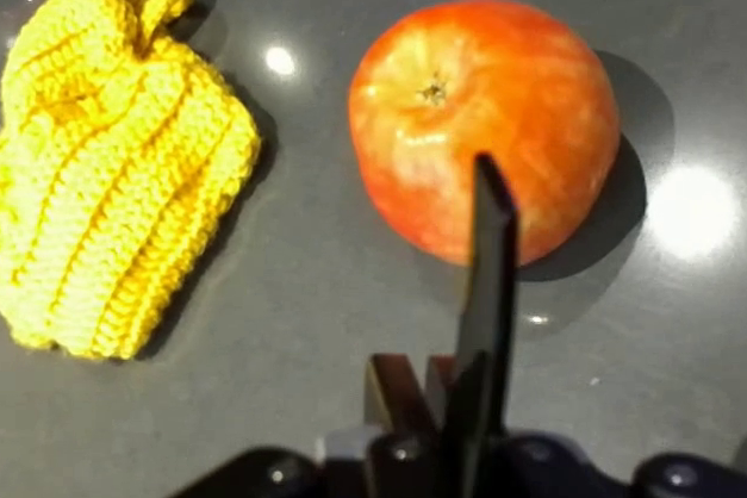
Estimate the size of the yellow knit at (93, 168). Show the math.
Real span ≈ 16.4 cm
Endpoints: (3, 316), (174, 39)
Span in pixels = √((174 − 3)² + (316 − 39)²) = 326 px
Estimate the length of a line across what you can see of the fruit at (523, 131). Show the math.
Real span ≈ 8.7 cm
Endpoints: (350, 131), (618, 131)
Span in pixels = 618 − 350 = 268 px
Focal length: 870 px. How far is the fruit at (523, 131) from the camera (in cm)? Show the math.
Depth = focal length × real span / span in pixels = 870 × 8.7 / 268 = 28.2 cm
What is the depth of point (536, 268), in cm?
32.7
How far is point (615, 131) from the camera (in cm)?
28.9
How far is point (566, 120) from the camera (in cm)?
27.2
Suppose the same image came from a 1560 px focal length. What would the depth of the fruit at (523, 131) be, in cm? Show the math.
Depth = focal length × real span / span in pixels = 1560 × 8.7 / 268 = 50.6 cm
